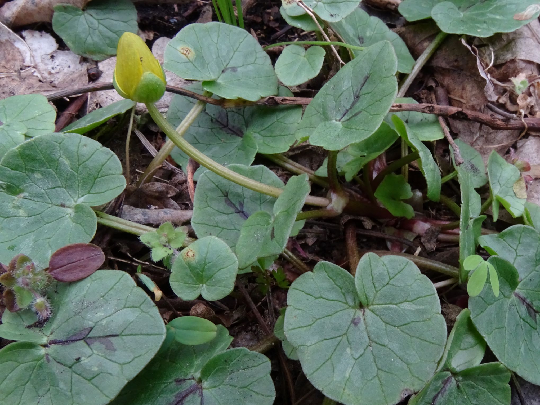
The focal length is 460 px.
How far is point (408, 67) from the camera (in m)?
0.146
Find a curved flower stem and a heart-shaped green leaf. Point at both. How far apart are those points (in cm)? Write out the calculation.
Curved flower stem: pixel (218, 167), depth ≈ 11.8 cm
Heart-shaped green leaf: pixel (366, 330), depth ≈ 9.8 cm
Offset across the image ≈ 5.2 cm
Depth offset = 11.8 - 9.8 = 2.0 cm
Distance = √(offset across the image² + depth offset²) = √(5.2² + 2.0²) = 5.6 cm
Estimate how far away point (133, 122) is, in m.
0.146
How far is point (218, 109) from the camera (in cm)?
14.1
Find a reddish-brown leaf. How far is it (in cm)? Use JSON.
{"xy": [76, 261], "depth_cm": 10.5}
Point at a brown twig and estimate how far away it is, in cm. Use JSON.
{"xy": [395, 107], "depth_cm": 12.9}
